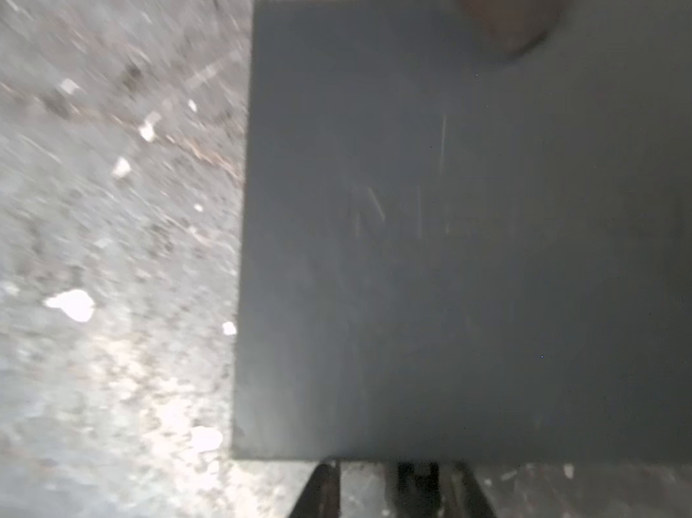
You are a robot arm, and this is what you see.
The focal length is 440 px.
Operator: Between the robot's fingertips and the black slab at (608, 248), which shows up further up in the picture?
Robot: the black slab at (608, 248)
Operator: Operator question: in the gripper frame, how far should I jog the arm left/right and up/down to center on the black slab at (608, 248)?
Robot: right 5.1cm, up 3.9cm
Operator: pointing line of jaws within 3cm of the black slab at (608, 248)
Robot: no
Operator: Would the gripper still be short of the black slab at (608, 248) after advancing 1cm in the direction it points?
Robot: yes
